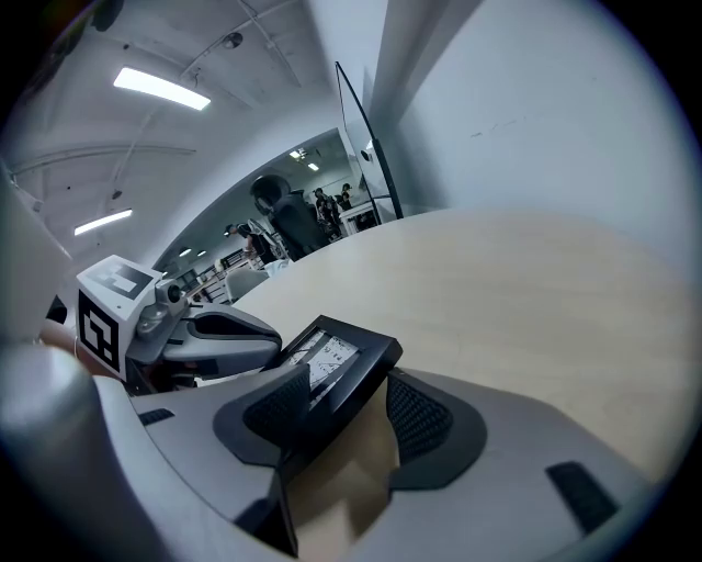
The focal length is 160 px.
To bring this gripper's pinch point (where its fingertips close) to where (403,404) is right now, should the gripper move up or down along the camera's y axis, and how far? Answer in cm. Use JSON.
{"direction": "down", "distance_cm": 1.8}

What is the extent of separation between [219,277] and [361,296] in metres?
3.811

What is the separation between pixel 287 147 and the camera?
208.7 cm

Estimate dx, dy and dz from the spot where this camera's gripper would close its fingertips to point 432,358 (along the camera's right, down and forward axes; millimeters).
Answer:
(76, 9, 12)

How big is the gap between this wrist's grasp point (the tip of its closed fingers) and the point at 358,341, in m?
0.019

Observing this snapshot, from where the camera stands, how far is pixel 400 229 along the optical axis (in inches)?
19.17

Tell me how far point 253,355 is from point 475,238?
0.378 meters

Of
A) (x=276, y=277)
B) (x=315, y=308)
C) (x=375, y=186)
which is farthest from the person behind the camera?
(x=375, y=186)

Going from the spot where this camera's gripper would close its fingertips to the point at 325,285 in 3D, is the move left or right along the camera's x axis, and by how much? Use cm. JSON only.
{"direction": "left", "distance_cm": 4.0}

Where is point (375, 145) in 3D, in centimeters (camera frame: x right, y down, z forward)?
(14.6, -72.2, 70.7)

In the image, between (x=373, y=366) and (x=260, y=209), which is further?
(x=260, y=209)

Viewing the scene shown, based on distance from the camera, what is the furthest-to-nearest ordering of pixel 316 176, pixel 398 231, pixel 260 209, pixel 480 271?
pixel 316 176 → pixel 260 209 → pixel 398 231 → pixel 480 271

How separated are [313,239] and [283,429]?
0.786 meters

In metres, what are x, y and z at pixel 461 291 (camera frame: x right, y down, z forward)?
(0.131, 0.010, 0.168)

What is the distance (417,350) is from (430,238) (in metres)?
0.291

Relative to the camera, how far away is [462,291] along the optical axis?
0.167m

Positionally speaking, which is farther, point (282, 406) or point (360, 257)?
point (360, 257)

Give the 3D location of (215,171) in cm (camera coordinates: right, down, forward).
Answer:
(-237.4, -199.2, 211.6)

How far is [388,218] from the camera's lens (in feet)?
6.603

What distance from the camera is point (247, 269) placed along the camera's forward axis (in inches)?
53.24

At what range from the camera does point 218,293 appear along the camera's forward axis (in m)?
3.112

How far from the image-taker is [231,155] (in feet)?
6.651

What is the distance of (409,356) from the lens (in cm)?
12.9

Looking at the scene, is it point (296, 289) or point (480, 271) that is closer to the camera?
point (480, 271)

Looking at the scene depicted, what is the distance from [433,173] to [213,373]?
1.176m

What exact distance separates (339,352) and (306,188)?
4.654 meters

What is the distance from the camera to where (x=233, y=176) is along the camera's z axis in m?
2.211
